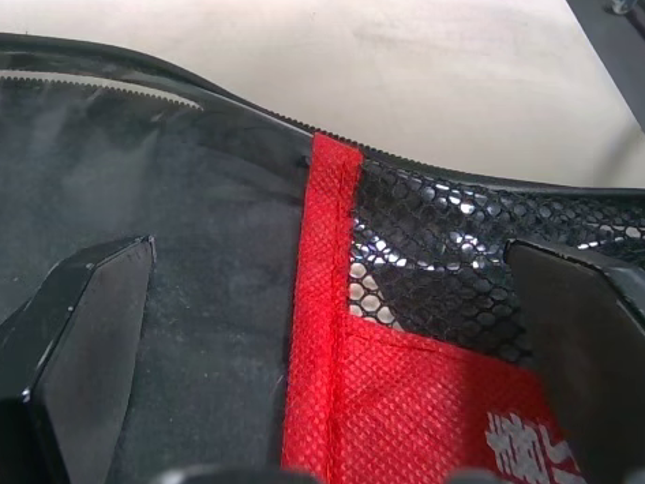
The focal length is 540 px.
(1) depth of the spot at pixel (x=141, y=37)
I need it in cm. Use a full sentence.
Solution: Relative to the camera, the spot at pixel (x=141, y=37) sits at a depth of 17.8 cm.
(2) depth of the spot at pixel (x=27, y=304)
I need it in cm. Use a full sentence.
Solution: Relative to the camera, the spot at pixel (x=27, y=304) sits at a depth of 6.9 cm.
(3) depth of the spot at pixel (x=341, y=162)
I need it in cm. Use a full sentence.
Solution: Relative to the camera, the spot at pixel (x=341, y=162) sits at a depth of 12.0 cm.
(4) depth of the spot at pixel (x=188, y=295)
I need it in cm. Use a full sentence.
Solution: Relative to the camera, the spot at pixel (x=188, y=295) sits at a depth of 10.7 cm.
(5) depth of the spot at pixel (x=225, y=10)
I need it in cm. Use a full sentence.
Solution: Relative to the camera, the spot at pixel (x=225, y=10) sits at a depth of 19.6 cm.
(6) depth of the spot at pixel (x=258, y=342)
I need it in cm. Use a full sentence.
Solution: Relative to the camera, the spot at pixel (x=258, y=342) sits at a depth of 10.6 cm.
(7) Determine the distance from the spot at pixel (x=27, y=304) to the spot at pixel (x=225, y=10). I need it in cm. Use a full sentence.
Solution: In the real scene, the spot at pixel (x=27, y=304) and the spot at pixel (x=225, y=10) are separated by 15.9 cm, point to point.
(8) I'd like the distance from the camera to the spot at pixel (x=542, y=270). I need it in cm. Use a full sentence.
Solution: Seen from the camera, the spot at pixel (x=542, y=270) lies at a depth of 9.3 cm.
